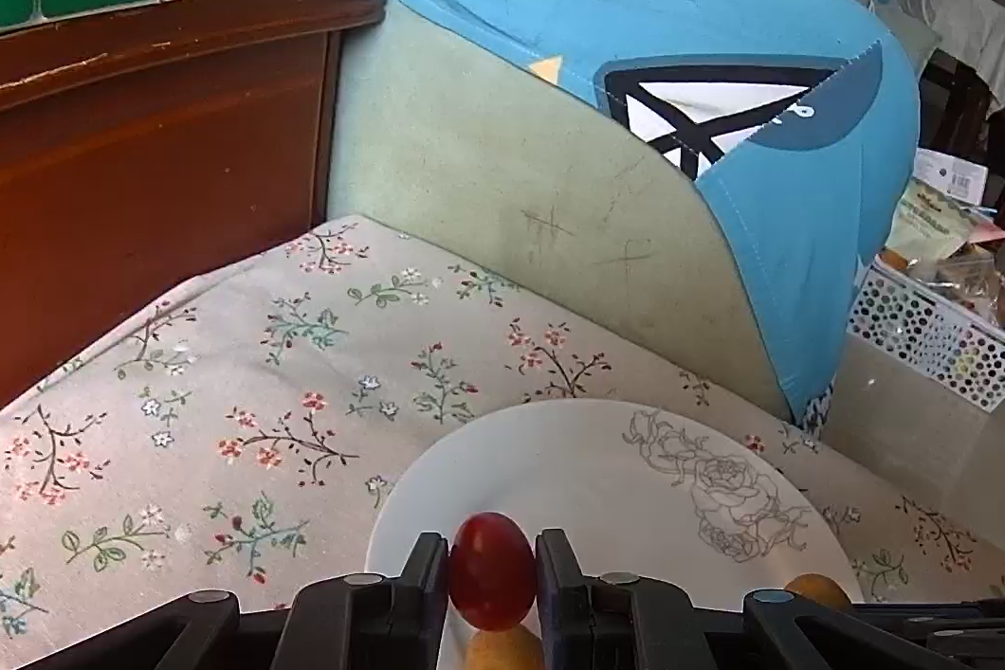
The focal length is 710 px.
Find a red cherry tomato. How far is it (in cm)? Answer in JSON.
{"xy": [494, 572], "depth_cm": 13.9}
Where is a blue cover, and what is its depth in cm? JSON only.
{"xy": [778, 93], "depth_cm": 28.7}
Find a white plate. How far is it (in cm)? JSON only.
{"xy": [647, 491], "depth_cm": 30.7}
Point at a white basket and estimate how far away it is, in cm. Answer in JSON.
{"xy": [936, 336], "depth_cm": 106.5}
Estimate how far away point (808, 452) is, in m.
0.34
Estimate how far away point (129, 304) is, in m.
0.33
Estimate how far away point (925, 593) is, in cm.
28.9
